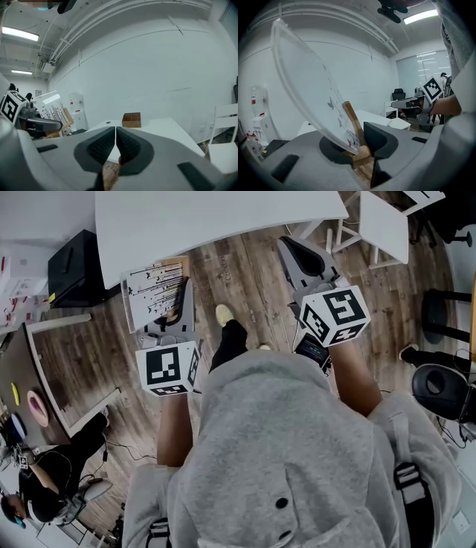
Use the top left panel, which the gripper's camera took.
Is the small wooden box at pixel (131, 119) nearer than 0.3 m to the camera or not? Answer: no
how far is it the small wooden box at pixel (131, 119) to the white table at pixel (164, 129)
No need to be exact. Answer: The small wooden box at pixel (131, 119) and the white table at pixel (164, 129) sit about 0.3 m from each other.
which is deeper the spot at pixel (154, 74) or the spot at pixel (88, 129) Answer: As for the spot at pixel (154, 74) and the spot at pixel (88, 129), the farther away is the spot at pixel (88, 129).
Find the depth of the white table at pixel (164, 129). No need to be exact. Answer: The white table at pixel (164, 129) is at a depth of 0.5 m.
Which would the camera see as farther away: the spot at pixel (128, 82) or the spot at pixel (102, 104)? Answer: Between the spot at pixel (128, 82) and the spot at pixel (102, 104), the more distant from the lens is the spot at pixel (102, 104).
Distance between the spot at pixel (154, 74) and the spot at pixel (82, 37) please
No need to be exact. Answer: The distance from the spot at pixel (154, 74) to the spot at pixel (82, 37) is 2.6 m.
